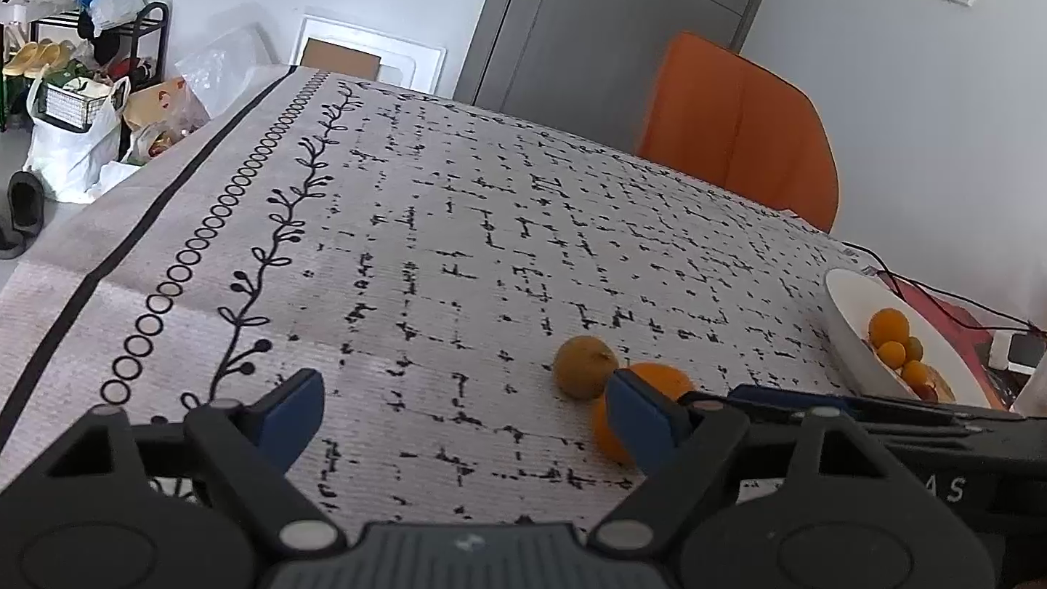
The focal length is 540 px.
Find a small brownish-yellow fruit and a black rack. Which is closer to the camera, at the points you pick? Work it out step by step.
Small brownish-yellow fruit: at (583, 361), depth ≈ 21.2 cm
Black rack: at (152, 20), depth ≈ 141.3 cm
Depths: 21.2 < 141.3
Closer: small brownish-yellow fruit
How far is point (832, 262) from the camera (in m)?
0.500
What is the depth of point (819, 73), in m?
1.252
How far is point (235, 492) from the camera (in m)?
0.066
